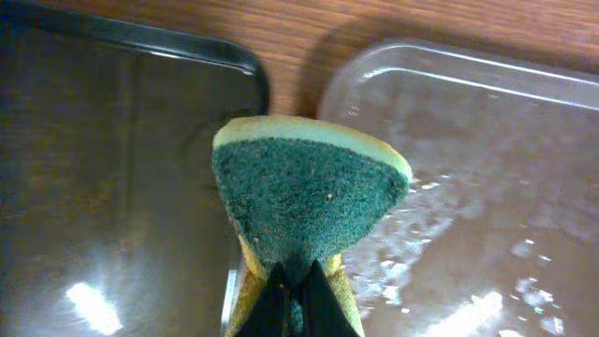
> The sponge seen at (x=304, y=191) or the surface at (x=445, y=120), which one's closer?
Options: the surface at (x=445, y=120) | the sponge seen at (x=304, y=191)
the sponge seen at (x=304, y=191)
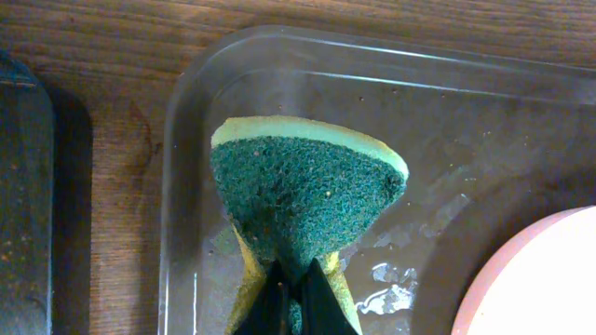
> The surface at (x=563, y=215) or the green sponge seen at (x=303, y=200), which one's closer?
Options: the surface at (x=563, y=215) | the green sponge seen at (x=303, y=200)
the green sponge seen at (x=303, y=200)
